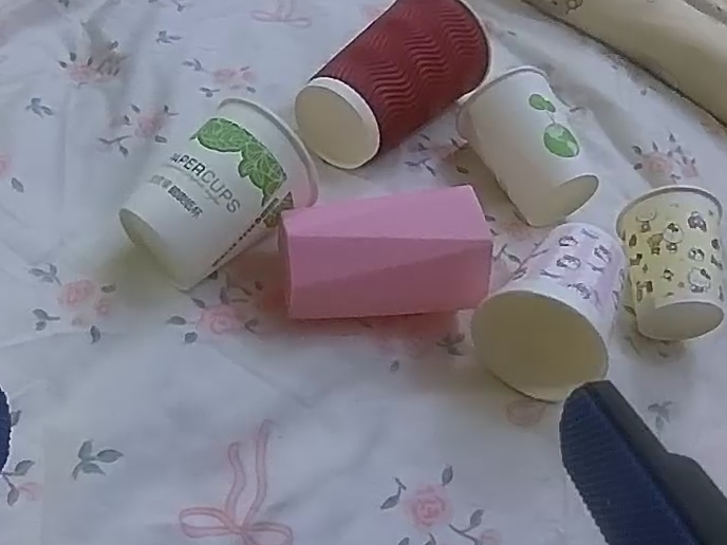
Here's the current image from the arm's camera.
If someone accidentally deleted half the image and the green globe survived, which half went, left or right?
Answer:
left
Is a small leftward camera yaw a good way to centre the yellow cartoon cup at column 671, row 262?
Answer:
no
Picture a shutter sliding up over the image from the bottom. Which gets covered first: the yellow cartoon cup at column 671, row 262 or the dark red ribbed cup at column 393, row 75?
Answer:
the yellow cartoon cup
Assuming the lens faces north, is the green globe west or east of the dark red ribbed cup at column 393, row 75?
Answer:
east
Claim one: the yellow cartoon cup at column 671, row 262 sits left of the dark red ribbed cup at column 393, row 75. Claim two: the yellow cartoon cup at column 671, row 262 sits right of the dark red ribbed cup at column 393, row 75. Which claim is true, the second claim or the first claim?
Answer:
the second claim
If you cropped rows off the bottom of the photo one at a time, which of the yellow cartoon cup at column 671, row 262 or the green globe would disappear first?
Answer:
the yellow cartoon cup
